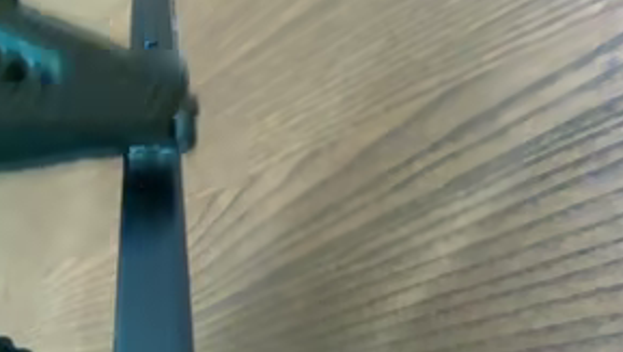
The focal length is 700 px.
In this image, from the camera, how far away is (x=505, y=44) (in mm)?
289

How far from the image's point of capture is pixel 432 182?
0.963 feet

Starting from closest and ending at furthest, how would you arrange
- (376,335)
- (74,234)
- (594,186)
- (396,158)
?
1. (594,186)
2. (376,335)
3. (396,158)
4. (74,234)

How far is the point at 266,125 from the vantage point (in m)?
0.39

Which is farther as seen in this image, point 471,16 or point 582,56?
point 471,16

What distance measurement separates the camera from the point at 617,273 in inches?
8.98

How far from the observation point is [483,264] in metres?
0.26

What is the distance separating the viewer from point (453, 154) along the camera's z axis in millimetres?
290

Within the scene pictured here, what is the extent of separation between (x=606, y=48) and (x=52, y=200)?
0.51 meters

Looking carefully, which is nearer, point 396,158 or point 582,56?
point 582,56

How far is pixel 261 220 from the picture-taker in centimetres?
37.0

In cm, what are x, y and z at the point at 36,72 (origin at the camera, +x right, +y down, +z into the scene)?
(-3.4, -1.3, 8.3)

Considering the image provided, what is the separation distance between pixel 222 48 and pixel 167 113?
0.39 meters

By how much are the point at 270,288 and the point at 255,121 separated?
105 mm

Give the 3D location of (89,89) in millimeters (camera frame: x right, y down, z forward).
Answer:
(-27, -11, 83)

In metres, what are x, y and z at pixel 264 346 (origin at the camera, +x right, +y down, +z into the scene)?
(-0.023, 0.083, 0.336)

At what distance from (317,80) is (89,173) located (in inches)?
11.36

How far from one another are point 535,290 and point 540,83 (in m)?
0.07

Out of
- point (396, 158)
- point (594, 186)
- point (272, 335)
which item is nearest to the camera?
point (594, 186)

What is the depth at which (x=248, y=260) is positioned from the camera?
36.8 centimetres

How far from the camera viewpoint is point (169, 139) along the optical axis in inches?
3.50

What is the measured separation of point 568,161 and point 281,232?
0.15 metres

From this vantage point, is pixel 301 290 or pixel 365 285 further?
pixel 301 290
